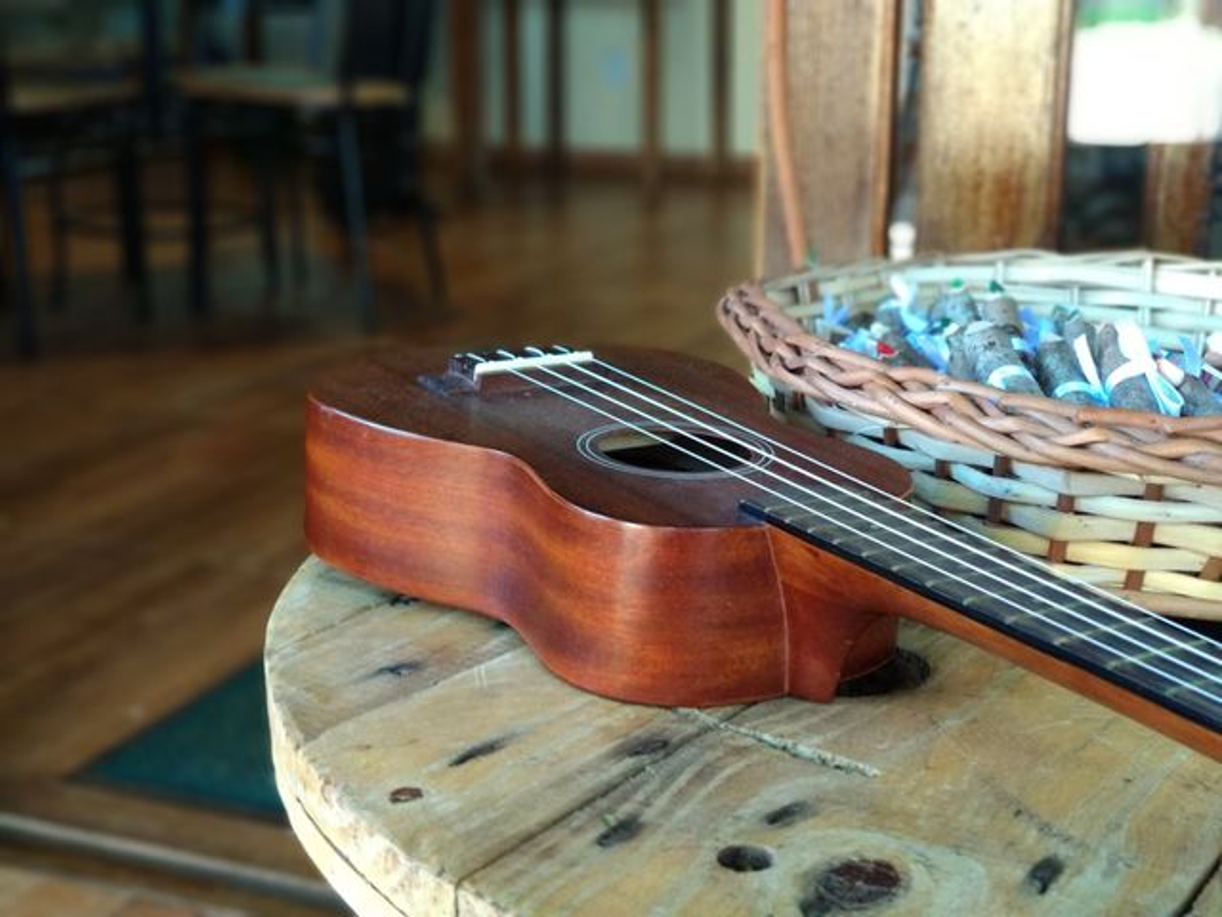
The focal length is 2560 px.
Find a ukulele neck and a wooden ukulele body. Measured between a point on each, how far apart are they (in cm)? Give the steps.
Ukulele neck: pixel (1018, 604), depth ≈ 73.1 cm
Wooden ukulele body: pixel (592, 533), depth ≈ 77.5 cm
Offset across the image ≈ 12.3 cm
Depth offset = 77.5 - 73.1 = 4.4 cm
Distance = sqrt(offset across the image^2 + depth offset^2) = sqrt(12.3^2 + 4.4^2) = 13.1 cm
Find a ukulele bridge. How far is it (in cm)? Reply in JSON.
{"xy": [503, 367], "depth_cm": 90.9}
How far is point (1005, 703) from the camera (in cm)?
79.6
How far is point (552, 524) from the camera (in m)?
0.792
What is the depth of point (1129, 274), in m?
0.963
